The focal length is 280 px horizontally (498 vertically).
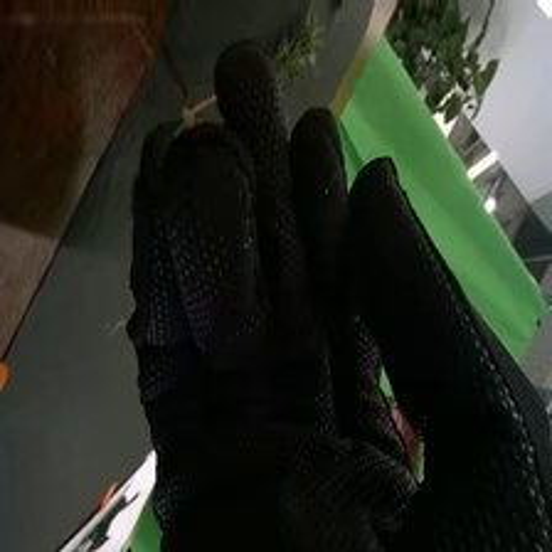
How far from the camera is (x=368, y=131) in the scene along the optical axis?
128.2cm

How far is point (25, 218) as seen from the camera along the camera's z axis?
8.2cm

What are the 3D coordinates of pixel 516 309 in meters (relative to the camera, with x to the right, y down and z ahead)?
(1.165, 0.097, 1.353)

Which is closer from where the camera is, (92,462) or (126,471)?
(92,462)

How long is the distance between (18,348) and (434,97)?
8.483ft

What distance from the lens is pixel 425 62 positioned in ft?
7.062

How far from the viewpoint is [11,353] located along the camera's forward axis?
3.88 inches

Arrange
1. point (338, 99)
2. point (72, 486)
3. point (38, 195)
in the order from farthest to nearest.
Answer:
1. point (338, 99)
2. point (72, 486)
3. point (38, 195)

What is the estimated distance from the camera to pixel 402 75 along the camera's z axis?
47.78 inches

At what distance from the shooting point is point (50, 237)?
0.303ft

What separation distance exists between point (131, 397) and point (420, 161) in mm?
1358

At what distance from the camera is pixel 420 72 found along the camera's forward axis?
2.172 meters

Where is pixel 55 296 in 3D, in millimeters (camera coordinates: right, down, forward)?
(-85, 5, 105)

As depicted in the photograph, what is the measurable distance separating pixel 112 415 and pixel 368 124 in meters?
1.281

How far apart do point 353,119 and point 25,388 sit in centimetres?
132.1

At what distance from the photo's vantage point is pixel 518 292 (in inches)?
53.28

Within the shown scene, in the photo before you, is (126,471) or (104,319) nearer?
(104,319)

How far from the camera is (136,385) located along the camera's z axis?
0.702 ft

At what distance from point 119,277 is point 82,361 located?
0.032m

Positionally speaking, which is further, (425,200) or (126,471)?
(425,200)

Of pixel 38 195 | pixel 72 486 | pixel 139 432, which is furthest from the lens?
pixel 139 432

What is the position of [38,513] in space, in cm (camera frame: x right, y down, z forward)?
(-14.2, 8.0, 16.4)

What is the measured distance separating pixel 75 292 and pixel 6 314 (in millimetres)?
24
